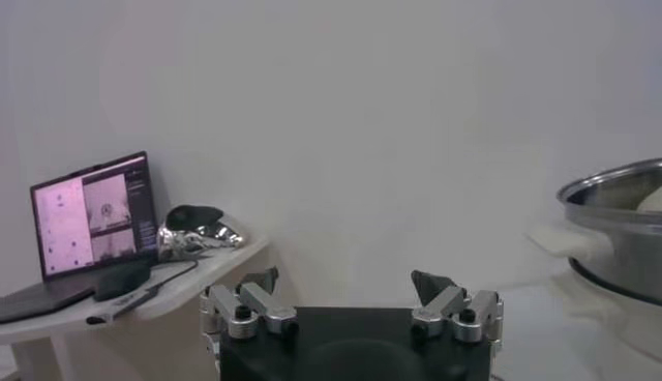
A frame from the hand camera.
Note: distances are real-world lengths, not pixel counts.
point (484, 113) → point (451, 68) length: 0.104 m
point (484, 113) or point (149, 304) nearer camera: Point (149, 304)
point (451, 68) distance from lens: 0.640 m
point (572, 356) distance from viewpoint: 0.434 m
